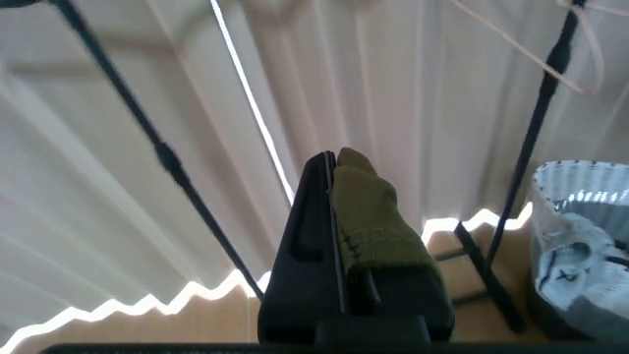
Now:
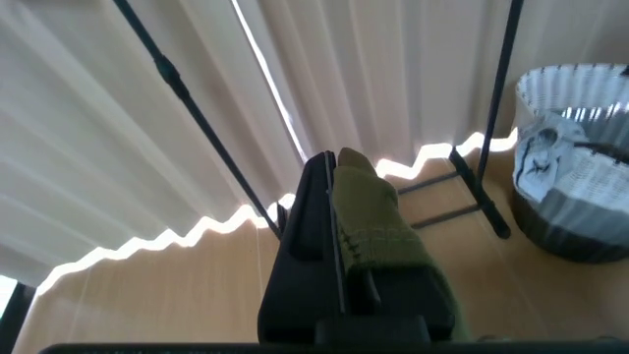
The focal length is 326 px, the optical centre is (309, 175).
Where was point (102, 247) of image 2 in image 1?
[75, 307]
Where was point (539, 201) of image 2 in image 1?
[564, 309]
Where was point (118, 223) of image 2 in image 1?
[95, 286]
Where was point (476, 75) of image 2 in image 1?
[488, 157]
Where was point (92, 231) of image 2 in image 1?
[66, 293]
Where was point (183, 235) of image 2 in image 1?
[166, 303]
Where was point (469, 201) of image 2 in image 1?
[477, 285]
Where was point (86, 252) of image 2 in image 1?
[57, 312]
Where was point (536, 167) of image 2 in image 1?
[562, 276]
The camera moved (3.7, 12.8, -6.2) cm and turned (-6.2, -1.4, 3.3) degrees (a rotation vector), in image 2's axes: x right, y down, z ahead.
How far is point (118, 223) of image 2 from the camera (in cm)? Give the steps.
Same point in image 1: (95, 286)
Lens distortion: small
Without the rotation = (95, 286) rotated by (6.2, 1.4, -3.3) degrees = (118, 258)
Parallax in y = 258 − 223 = 35 px
Pixels from centre = 258 − 175 = 83 px
Depth = (focal length × move down − pixels from centre × move ahead) / parallax = (326 × 12.8 − 83 × (-6.2)) / 35 = (4172.8 − (-514.6)) / 35 = 4687.4 / 35 = 133.9 cm
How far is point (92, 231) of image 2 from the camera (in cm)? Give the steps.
Same point in image 1: (66, 293)
Lens distortion: small
Without the rotation = (66, 293) rotated by (6.2, 1.4, -3.3) degrees = (92, 266)
Parallax in y = 266 − 231 = 35 px
Pixels from centre = 266 − 175 = 91 px
Depth = (focal length × move down − pixels from centre × move ahead) / parallax = (326 × 12.8 − 91 × (-6.2)) / 35 = (4172.8 − (-564.2)) / 35 = 4737 / 35 = 135.3 cm
